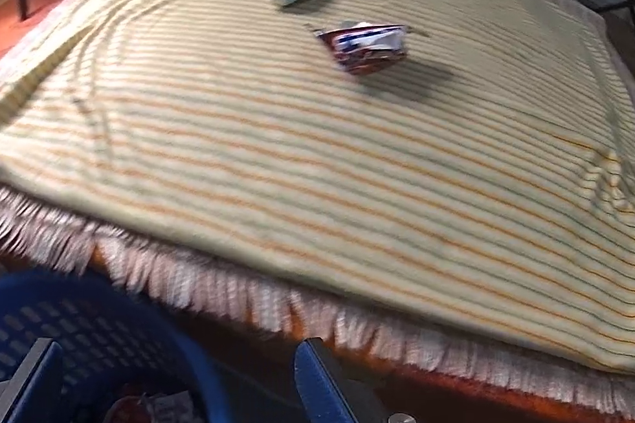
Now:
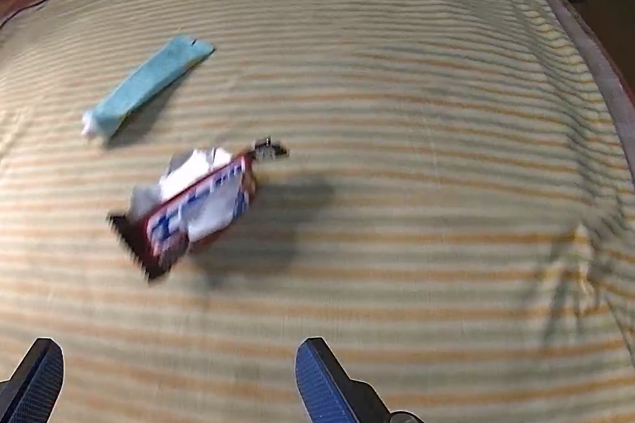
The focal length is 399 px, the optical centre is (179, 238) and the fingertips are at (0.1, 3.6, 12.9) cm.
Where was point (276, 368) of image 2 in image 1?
[419, 151]
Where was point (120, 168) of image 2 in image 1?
[293, 23]
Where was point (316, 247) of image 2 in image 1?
[441, 96]
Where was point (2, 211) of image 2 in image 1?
[174, 28]
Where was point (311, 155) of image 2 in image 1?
[437, 54]
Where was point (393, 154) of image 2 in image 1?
[490, 72]
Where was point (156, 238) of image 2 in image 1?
[341, 46]
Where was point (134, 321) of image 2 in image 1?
[307, 101]
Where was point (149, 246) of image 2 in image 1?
[335, 49]
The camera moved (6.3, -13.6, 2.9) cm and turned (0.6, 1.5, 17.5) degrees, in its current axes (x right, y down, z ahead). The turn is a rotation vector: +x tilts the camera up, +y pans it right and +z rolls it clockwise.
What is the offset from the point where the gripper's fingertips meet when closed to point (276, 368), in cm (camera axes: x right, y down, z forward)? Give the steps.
Match in image 1: (419, 151)
Lens distortion: too large to triangulate
Estimated depth ~ 15.9 cm
Right of the camera ~ 4.1 cm
Down from the camera ~ 5.5 cm
Offset = (right, down, depth) - fingertips = (4.1, 5.5, 15.9) - (0.1, 3.6, 12.9) = (4.0, 1.9, 3.0) cm
Between the fingers? no
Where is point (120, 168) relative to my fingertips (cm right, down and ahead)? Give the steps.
Match in image 1: (293, 23)
Lens distortion: too large to triangulate
Estimated depth ~ 23.8 cm
Right of the camera = (x - centre x) * depth / focal length = (120 - 179) * 23.8 / 399 = -3.5 cm
Down from the camera = (y - centre y) * depth / focal length = (168 - 238) * 23.8 / 399 = -4.2 cm
Offset = (right, down, depth) - fingertips = (-3.5, -4.2, 23.8) - (0.1, 3.6, 12.9) = (-3.6, -7.8, 10.9) cm
Between the fingers? no
